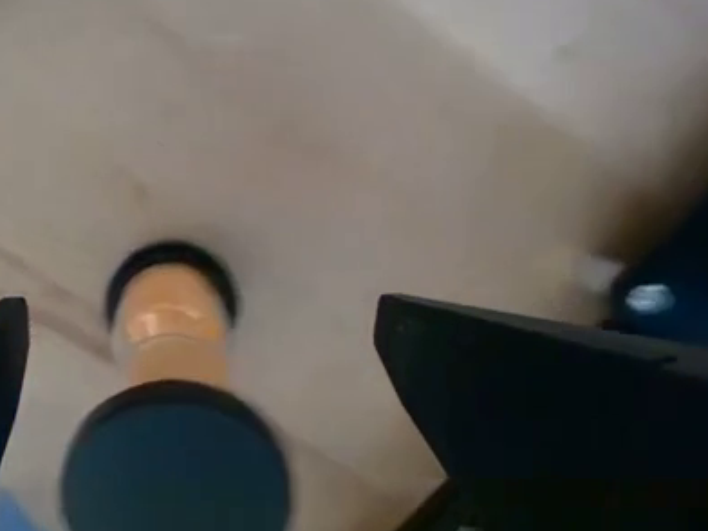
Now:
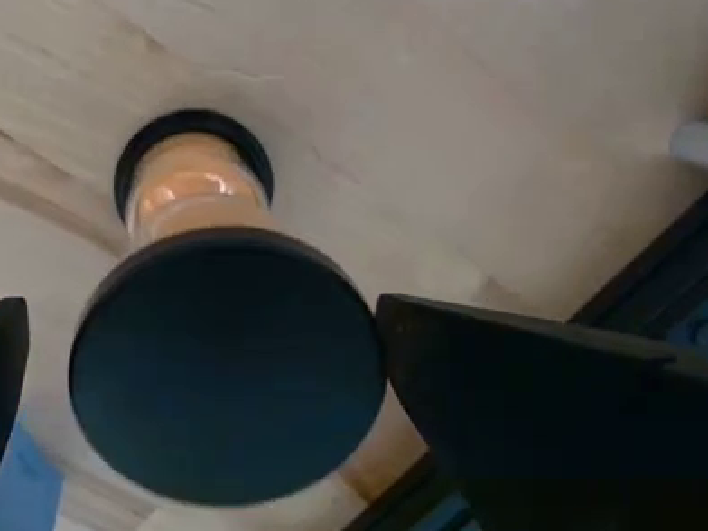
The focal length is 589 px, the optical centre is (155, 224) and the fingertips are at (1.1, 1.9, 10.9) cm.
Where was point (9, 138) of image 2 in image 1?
[20, 262]
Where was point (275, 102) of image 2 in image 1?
[242, 235]
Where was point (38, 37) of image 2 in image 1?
[46, 182]
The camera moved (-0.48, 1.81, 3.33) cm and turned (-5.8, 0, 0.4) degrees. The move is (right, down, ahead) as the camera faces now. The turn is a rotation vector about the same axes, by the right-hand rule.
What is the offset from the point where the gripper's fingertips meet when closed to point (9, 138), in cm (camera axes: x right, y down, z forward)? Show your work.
In image 1: (20, 262)
Lens distortion: small
With the camera's turn undone = (20, 262) rotated by (5.8, 0, -0.4) degrees = (20, 203)
Disparity in y = 203 - 138 = 65 px
Pixels from centre = 203 - 224 = -21 px
Depth = (focal length * move down - pixels from centre * move ahead) / disparity = (589 * 1.81 - (-21) * 3.33) / 65 = (1066.09 - (-69.93)) / 65 = 1136.02 / 65 = 17.5 cm
Right of the camera = (x - centre x) * depth / focal length = (9 - 155) * 17.5 / 589 = -4.3 cm
Down from the camera = (y - centre y) * depth / focal length = (138 - 224) * 17.5 / 589 = -2.6 cm
From the fingertips = (right, down, depth) - fingertips = (-4.3, -2.6, 17.5) - (1.1, 1.9, 10.9) = (-5.4, -4.5, 6.6) cm
Is that point where the fingertips would close? no
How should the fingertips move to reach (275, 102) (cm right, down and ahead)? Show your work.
In image 1: (242, 235)
Lens distortion: small
With the camera's turn undone = (242, 235) rotated by (5.8, 0, -0.4) degrees = (242, 175)
Disparity in y = 175 - 102 = 73 px
Pixels from centre = 175 - 224 = -49 px
Depth = (focal length * move down - pixels from centre * move ahead) / disparity = (589 * 1.81 - (-49) * 3.33) / 73 = (1066.09 - (-163.17)) / 73 = 1229.26 / 73 = 16.8 cm
Right of the camera = (x - centre x) * depth / focal length = (275 - 155) * 16.8 / 589 = 3.4 cm
Down from the camera = (y - centre y) * depth / focal length = (102 - 224) * 16.8 / 589 = -3.5 cm
From the fingertips = (right, down, depth) - fingertips = (3.4, -3.5, 16.8) - (1.1, 1.9, 10.9) = (2.3, -5.4, 5.9) cm
Is that point where the fingertips would close? no
